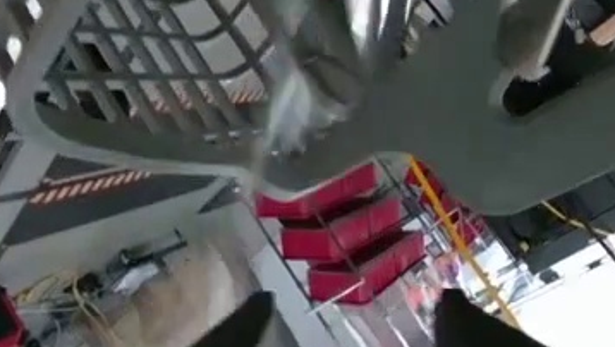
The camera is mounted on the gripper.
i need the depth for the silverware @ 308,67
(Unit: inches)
5 in
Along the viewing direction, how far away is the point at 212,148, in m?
0.14 m
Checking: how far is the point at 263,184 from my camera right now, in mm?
162 mm
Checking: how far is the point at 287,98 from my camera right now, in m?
0.15 m
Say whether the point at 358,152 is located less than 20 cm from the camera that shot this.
yes
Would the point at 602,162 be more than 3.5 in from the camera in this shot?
yes
